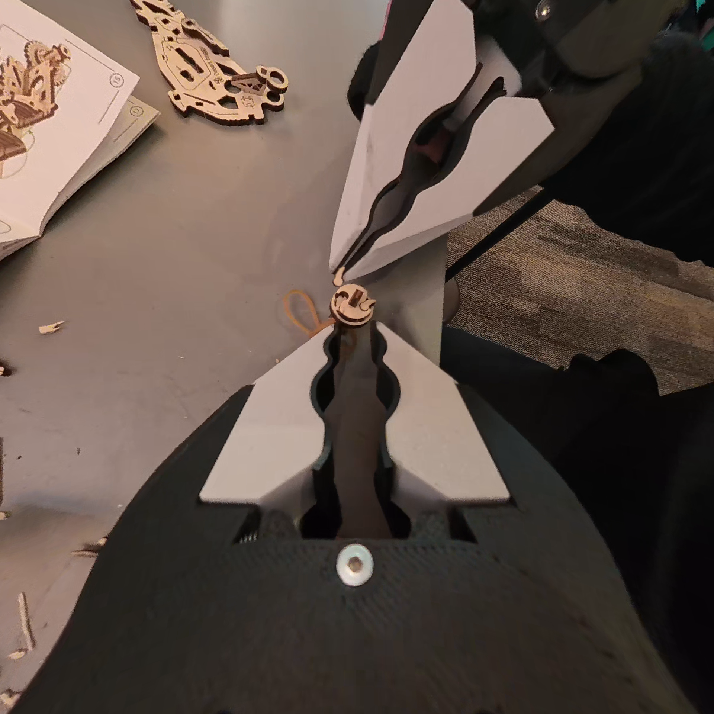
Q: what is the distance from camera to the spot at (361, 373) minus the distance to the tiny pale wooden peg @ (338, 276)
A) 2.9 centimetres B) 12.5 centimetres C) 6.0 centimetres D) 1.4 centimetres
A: A
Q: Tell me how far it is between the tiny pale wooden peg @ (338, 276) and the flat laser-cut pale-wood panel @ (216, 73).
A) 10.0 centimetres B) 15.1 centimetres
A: B
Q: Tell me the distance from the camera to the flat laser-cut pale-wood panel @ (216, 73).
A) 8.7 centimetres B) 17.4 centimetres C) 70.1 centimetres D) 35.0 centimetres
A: B
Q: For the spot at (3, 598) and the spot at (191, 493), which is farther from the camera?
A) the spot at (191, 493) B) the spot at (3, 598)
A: B
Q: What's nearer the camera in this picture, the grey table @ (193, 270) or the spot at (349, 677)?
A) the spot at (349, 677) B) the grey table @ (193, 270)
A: A
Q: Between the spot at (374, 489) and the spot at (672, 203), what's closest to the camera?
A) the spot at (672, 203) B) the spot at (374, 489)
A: B
